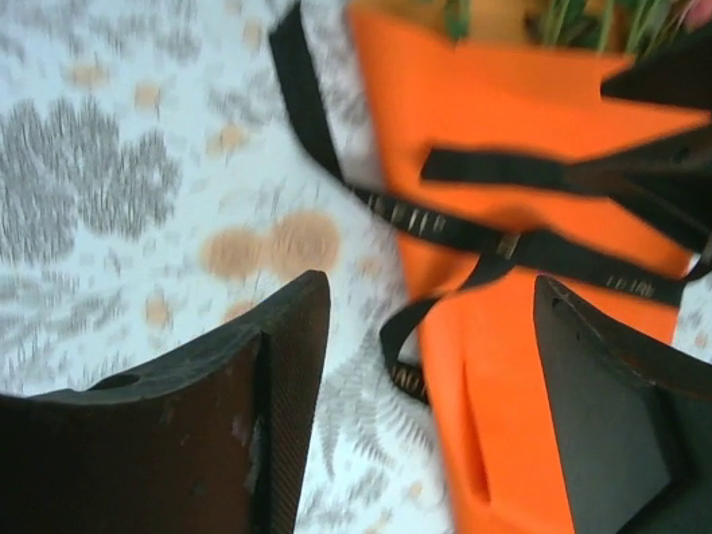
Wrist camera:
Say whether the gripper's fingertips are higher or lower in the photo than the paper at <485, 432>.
higher
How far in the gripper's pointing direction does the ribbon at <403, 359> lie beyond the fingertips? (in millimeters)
73 mm
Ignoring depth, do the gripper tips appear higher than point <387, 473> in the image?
yes
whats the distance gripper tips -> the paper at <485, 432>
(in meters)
0.225 m
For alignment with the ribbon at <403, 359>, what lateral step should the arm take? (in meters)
0.017 m to the left
